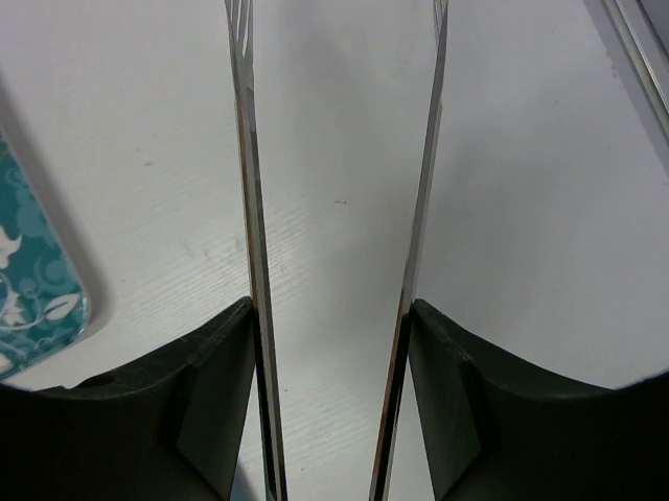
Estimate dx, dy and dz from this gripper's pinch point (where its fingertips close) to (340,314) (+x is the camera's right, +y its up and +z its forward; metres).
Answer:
(0.006, -0.019, 0.101)

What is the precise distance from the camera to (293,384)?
25.2cm

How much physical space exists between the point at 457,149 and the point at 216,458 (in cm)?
20.9

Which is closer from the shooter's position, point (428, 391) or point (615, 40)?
point (428, 391)

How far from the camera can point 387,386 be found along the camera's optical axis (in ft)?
0.81

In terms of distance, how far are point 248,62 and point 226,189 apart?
0.255 ft

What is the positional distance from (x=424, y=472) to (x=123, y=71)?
1.010 ft

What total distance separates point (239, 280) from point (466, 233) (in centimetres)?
14.0

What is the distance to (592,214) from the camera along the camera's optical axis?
9.59 inches

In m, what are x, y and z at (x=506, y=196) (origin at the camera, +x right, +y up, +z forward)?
(0.105, 0.031, 0.244)

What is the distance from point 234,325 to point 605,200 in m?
0.23

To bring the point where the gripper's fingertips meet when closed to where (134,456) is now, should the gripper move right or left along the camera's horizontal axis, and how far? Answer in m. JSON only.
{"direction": "left", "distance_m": 0.030}

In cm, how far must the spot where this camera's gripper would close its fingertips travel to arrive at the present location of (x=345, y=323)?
10.4

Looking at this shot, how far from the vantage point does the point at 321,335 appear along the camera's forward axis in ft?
0.82

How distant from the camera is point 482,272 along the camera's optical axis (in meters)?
0.25

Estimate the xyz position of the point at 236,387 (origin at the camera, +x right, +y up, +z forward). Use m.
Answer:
(-0.027, -0.039, 0.116)

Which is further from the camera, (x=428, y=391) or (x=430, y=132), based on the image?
(x=430, y=132)

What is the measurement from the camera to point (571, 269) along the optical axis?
24.5 cm

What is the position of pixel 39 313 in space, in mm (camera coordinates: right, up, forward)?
(-181, -40, 253)

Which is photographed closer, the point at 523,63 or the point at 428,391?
the point at 428,391

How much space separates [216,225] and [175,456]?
188 millimetres

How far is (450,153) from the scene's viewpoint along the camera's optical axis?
24.4 centimetres

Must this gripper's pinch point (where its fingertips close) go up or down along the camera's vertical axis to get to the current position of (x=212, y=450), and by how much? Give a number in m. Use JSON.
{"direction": "down", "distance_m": 0.026}

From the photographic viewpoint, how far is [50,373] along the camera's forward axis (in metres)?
0.26

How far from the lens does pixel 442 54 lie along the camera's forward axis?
24.2 cm
